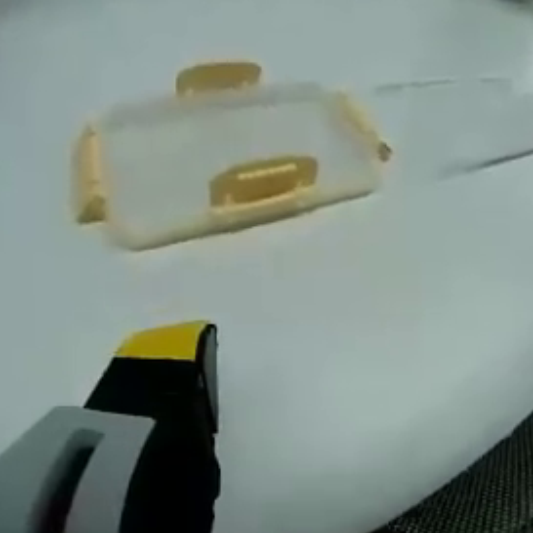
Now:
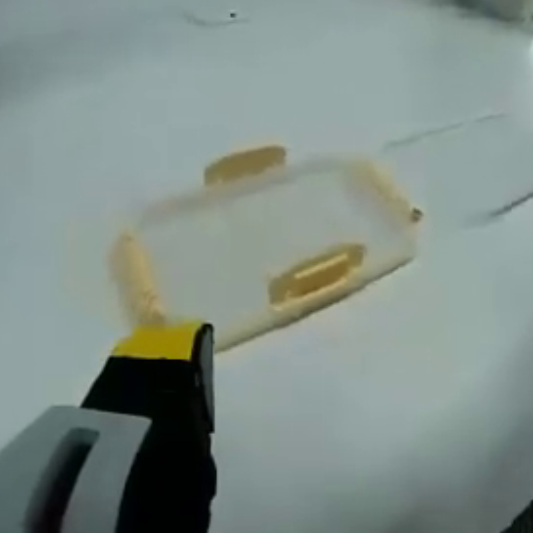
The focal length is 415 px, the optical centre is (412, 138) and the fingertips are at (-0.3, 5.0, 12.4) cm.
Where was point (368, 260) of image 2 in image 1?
[321, 180]
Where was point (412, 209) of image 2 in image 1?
[381, 143]
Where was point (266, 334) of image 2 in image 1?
[204, 238]
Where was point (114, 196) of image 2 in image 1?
[93, 101]
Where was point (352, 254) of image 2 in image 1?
[301, 166]
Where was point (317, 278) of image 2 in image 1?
[261, 184]
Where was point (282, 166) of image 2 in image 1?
[256, 86]
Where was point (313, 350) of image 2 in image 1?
[248, 262]
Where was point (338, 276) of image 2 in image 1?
[285, 188]
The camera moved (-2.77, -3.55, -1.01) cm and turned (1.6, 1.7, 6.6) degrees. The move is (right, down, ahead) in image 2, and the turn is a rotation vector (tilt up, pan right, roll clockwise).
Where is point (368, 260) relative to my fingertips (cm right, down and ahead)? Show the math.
Match in image 1: (321, 180)
Lens distortion: small
Corrected for the turn = (321, 180) rotated by (-1.6, -1.7, -6.6) degrees = (314, 203)
Shift in y = 203 - 260 = -57 px
Pixels from centre = 203 - 138 = 65 px
Depth = (focal length * move down - pixels from centre * move ahead) / shift = (415 * (-3.55) - 65 * (-1.01)) / (-57) = (-1473.25 - (-65.65)) / (-57) = -1407.6 / (-57) = 24.7 cm
Right of the camera: about -2.7 cm
Down from the camera: about 7.5 cm
Offset = (right, down, depth) - fingertips = (-2.7, 7.5, 24.7) - (-0.3, 5.0, 12.4) = (-2.4, 2.5, 12.3) cm
Between the fingers? no
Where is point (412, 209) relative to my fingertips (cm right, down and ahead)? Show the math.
Match in image 1: (381, 143)
Lens distortion: small
Corrected for the turn = (381, 143) rotated by (-1.6, -1.7, -6.6) degrees = (370, 159)
Shift in y = 159 - 209 = -50 px
Pixels from centre = 159 - 138 = 21 px
Depth = (focal length * move down - pixels from centre * move ahead) / shift = (415 * (-3.55) - 21 * (-1.01)) / (-50) = (-1473.25 - (-21.21)) / (-50) = -1452.04 / (-50) = 29.0 cm
Right of the camera = (x - centre x) * depth / focal length = (412 - 412) * 29.0 / 415 = 0.0 cm
Down from the camera = (y - centre y) * depth / focal length = (209 - 138) * 29.0 / 415 = 5.0 cm
Offset = (right, down, depth) - fingertips = (0.0, 5.0, 29.0) - (-0.3, 5.0, 12.4) = (0.3, 0.0, 16.6) cm
Between the fingers? no
